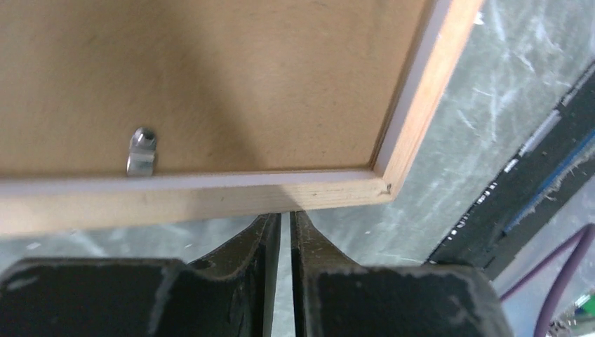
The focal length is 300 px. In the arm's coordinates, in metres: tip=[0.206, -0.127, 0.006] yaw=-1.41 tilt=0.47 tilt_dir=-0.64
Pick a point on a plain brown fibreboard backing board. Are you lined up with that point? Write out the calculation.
Plain brown fibreboard backing board: at (259, 80)
Going straight down, the gripper lands at: (284, 206)
Offset right in the image ≈ -0.010 m
Offset up in the image ≈ 0.063 m
Image right, in the arm's axes = (cos(yaw), sin(yaw)) = (cos(-1.41), sin(-1.41)) = (0.160, -0.987)
Image up, in the arm's axes = (-sin(yaw), cos(yaw)) = (0.987, 0.160)
Move = offset right × image right + offset up × image up = -0.010 × (0.160, -0.987) + 0.063 × (0.987, 0.160) = (0.061, 0.020) m
Goal = tip + move = (0.206, -0.127) + (0.061, 0.020) = (0.267, -0.107) m
Length of the move = √(0.061² + 0.020²) = 0.064 m
Lined up (within 0.02 m)? 0.064 ≥ 0.02, so no
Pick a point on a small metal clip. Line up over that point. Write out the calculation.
Small metal clip: at (143, 140)
Going straight down, the gripper lands at: (284, 206)
Offset right in the image ≈ -0.053 m
Offset up in the image ≈ 0.046 m
Image right, in the arm's axes = (cos(yaw), sin(yaw)) = (cos(-1.41), sin(-1.41)) = (0.160, -0.987)
Image up, in the arm's axes = (-sin(yaw), cos(yaw)) = (0.987, 0.160)
Move = offset right × image right + offset up × image up = -0.053 × (0.160, -0.987) + 0.046 × (0.987, 0.160) = (0.037, 0.060) m
Goal = tip + move = (0.206, -0.127) + (0.037, 0.060) = (0.243, -0.067) m
Length of the move = √(0.037² + 0.060²) = 0.070 m
Lined up before moving (within 0.02 m)? 0.070 ≥ 0.02, so no
